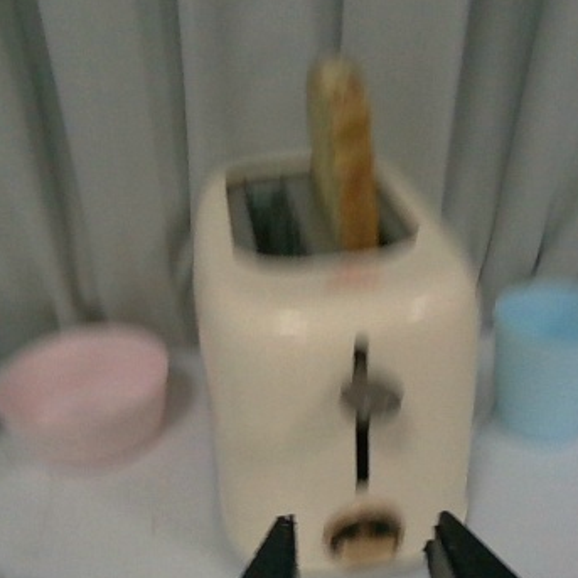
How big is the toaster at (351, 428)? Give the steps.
Real span: about 17.3 cm
Edges: (328, 226), (367, 569)
Span in pixels = sqrt((367 - 328)^2 + (569 - 226)^2) = 345 px
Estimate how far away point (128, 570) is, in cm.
36.5
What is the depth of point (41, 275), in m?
0.490
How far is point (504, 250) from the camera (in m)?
0.483
